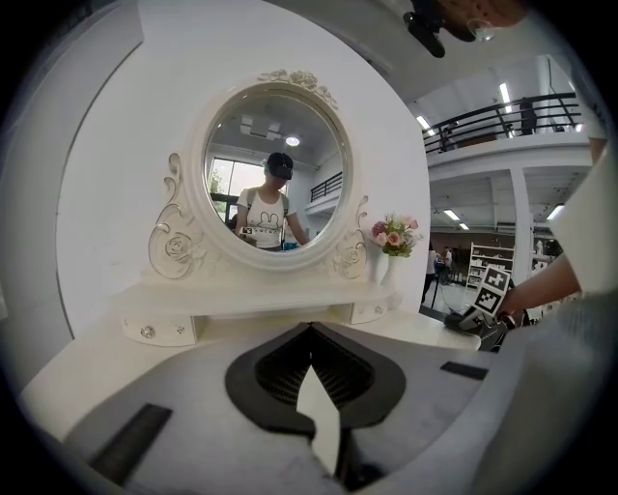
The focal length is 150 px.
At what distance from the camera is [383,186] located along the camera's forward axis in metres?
0.567

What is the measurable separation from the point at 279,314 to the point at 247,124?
23.39 inches

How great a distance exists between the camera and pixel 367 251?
532mm

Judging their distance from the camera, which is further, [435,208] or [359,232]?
[435,208]

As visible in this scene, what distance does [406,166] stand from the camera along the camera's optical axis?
0.673m

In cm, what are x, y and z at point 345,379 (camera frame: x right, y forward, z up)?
(2.0, 6.5, -7.5)

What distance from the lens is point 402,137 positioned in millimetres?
667

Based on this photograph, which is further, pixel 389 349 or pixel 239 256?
pixel 239 256

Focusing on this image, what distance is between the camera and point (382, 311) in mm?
422

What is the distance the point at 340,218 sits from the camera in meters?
0.468

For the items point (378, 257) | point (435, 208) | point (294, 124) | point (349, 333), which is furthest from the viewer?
point (435, 208)

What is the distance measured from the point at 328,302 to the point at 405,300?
26.41 inches

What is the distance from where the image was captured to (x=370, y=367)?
0.051 meters

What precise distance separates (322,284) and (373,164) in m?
0.519

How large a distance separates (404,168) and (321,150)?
0.516m

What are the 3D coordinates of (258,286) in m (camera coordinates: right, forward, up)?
(-0.138, 0.378, -0.107)

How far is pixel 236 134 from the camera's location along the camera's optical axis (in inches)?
13.64
